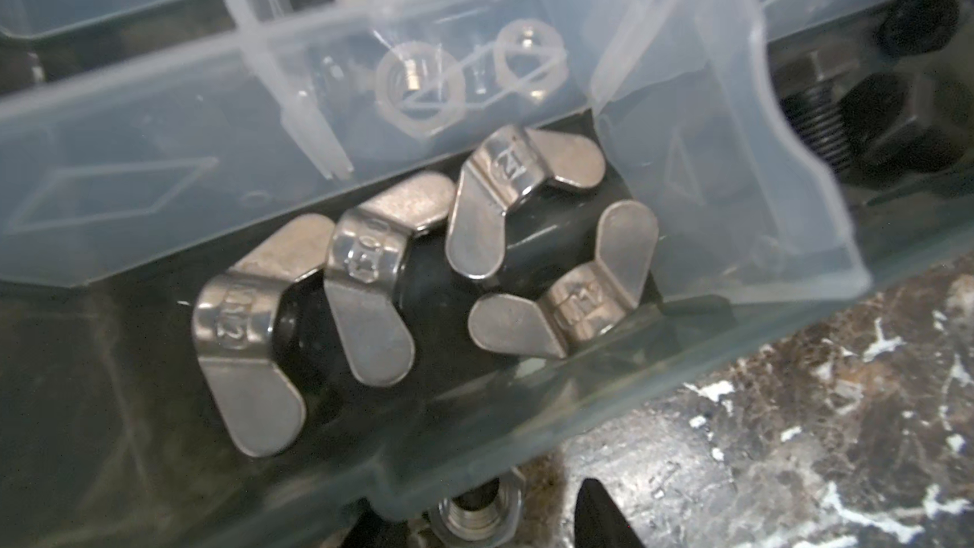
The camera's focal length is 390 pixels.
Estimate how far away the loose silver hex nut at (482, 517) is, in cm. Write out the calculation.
True size ≈ 2.3 cm
Edge pixels: (438, 537), (524, 499)
Size in the image = √((524 − 438)² + (537 − 499)²) = 94 px
Distance = focal length × true size / size in the image = 390 × 2.3 / 94 = 9.5 cm
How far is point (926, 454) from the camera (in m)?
0.120
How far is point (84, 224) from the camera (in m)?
0.071
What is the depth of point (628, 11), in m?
0.074
